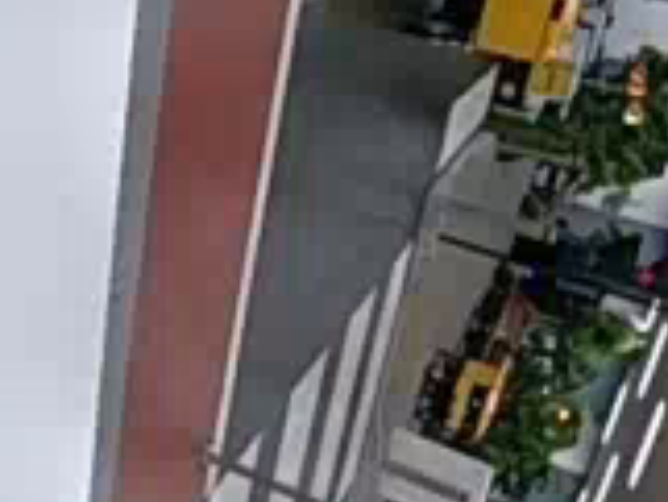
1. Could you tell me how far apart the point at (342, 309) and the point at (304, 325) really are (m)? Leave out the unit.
0.786
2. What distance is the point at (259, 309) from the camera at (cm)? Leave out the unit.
385.3
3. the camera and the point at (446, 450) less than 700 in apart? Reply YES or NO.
YES
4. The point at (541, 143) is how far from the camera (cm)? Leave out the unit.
885.1
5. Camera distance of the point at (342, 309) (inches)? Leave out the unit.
214.4
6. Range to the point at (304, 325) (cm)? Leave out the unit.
468.5
